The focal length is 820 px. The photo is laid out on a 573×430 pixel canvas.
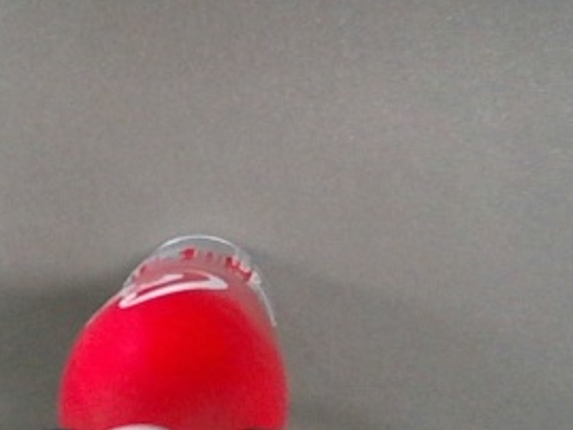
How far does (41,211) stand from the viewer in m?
0.278

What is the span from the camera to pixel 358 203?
286mm

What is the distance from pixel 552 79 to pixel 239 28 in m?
0.107

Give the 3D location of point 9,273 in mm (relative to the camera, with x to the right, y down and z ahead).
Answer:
(-97, 21, 279)

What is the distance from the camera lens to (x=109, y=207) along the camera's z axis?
28.0 centimetres

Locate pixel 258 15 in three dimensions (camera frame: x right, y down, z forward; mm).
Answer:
(-10, -68, 279)

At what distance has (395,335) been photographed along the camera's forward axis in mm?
290

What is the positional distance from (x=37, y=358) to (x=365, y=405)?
0.116m

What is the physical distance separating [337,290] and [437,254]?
0.119 feet

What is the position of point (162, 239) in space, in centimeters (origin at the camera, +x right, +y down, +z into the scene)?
(-4.3, 0.8, 28.1)

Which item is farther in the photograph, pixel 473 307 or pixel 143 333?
pixel 473 307

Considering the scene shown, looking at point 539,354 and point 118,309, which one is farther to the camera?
point 539,354

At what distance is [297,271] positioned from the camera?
28.6 cm

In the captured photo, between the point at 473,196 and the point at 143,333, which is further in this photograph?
the point at 473,196

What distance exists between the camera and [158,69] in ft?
0.911

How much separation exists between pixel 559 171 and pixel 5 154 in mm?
190

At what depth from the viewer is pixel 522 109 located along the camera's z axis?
0.287 meters

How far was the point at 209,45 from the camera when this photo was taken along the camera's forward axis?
10.95 inches

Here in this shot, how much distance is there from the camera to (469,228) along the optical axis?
0.948ft

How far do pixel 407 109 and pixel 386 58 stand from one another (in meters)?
0.019

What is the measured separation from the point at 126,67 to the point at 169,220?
2.15 inches
